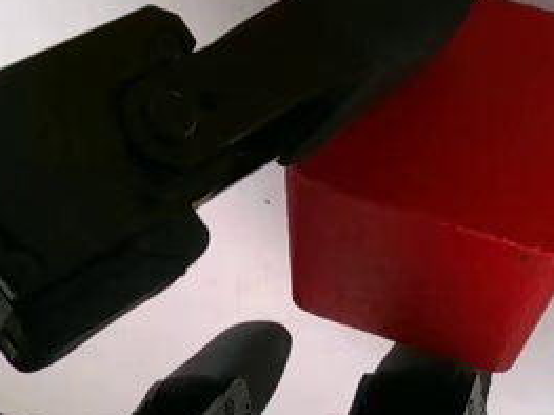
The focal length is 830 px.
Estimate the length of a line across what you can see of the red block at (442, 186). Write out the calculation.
Physical span ≈ 6.1 cm
Edge pixels: (393, 338), (504, 0)
Apparent span = √((504 - 393)² + (338 - 0)²) = 356 px
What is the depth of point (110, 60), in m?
0.09
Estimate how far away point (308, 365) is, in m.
0.34
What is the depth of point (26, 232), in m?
0.08
